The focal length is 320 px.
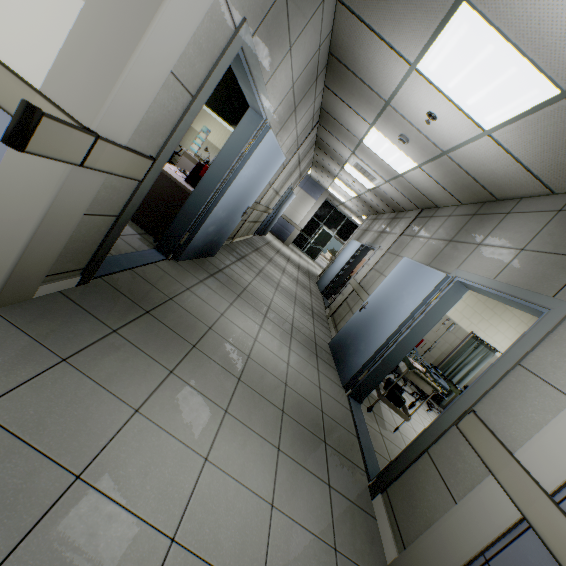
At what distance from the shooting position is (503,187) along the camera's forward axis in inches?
156

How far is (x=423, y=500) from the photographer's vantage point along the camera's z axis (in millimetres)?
2265

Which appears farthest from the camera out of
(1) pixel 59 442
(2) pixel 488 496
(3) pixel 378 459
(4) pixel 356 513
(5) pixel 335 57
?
(5) pixel 335 57

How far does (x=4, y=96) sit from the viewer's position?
1.53 metres

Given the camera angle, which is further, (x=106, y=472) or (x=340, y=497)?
(x=340, y=497)

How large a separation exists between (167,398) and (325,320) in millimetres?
5648

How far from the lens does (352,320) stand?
18.1 feet

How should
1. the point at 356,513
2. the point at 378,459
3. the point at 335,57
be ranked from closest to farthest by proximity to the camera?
the point at 356,513 < the point at 378,459 < the point at 335,57

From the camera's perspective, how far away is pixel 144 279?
10.7 ft

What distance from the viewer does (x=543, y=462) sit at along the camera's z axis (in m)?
1.75

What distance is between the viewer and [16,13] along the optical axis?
152cm

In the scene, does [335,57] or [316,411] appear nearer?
[316,411]

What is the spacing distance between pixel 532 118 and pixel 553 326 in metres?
1.75

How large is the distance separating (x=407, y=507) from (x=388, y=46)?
4125mm

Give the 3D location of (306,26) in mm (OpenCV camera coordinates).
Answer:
(219, -2363, 3013)

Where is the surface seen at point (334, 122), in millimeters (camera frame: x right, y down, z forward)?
(1005, -3113, 6294)

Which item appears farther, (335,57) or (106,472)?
(335,57)

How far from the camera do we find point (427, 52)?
9.57 feet

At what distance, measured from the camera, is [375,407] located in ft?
15.4

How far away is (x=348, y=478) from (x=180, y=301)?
2.32 m

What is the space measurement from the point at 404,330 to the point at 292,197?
9.20 meters

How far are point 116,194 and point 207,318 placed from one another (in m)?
1.67

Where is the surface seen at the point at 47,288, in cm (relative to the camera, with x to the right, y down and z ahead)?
(-156, 4, 214)
